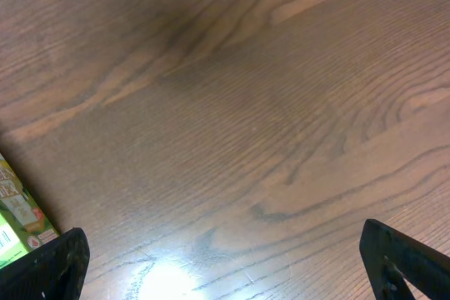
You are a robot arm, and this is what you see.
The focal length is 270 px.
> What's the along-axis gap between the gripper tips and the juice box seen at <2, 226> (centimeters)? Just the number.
11.3
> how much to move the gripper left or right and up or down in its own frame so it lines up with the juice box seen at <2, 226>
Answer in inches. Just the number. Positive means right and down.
(-7.5, 3.5)
